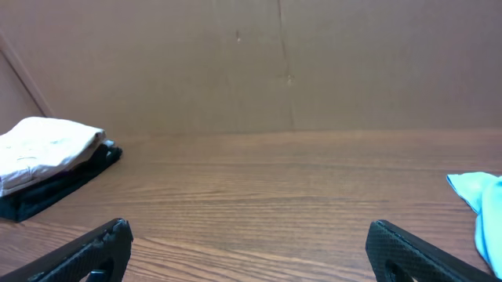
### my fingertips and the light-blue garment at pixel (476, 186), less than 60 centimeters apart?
yes

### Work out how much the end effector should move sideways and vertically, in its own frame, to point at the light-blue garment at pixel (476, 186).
right: 31.7 centimeters; down: 13.5 centimeters

